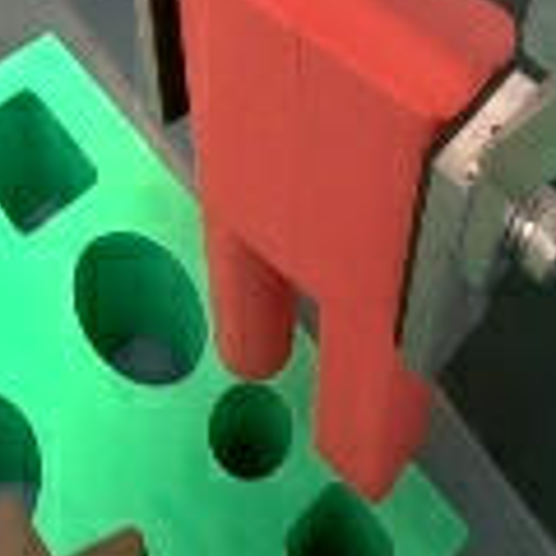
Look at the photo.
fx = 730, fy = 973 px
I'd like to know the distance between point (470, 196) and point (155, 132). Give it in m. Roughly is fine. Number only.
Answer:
0.27
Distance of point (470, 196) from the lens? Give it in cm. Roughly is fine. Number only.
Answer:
11
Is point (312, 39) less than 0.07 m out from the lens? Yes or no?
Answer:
no
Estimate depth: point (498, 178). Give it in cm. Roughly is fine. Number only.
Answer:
10
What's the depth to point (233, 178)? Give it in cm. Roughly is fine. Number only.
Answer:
15
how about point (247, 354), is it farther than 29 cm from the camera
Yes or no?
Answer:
no
